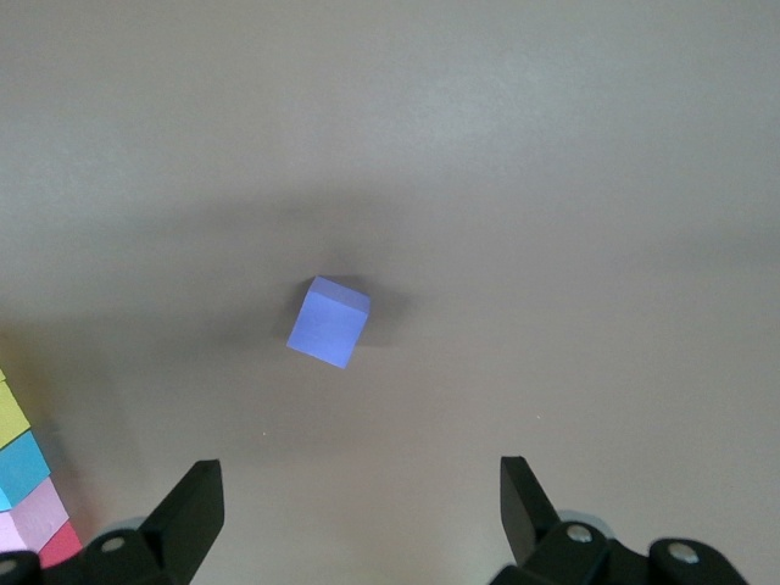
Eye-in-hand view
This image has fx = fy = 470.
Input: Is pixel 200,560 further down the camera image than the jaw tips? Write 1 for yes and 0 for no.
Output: 1.
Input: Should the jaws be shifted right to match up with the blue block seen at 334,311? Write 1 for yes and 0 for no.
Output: 0
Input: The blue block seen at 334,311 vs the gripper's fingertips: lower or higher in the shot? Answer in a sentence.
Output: In the shot, the blue block seen at 334,311 appears higher than the gripper's fingertips.
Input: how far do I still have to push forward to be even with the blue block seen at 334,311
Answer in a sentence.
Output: Moving straight along its axis, the tool tip reaches the level of the blue block seen at 334,311 after 27.3 centimetres.
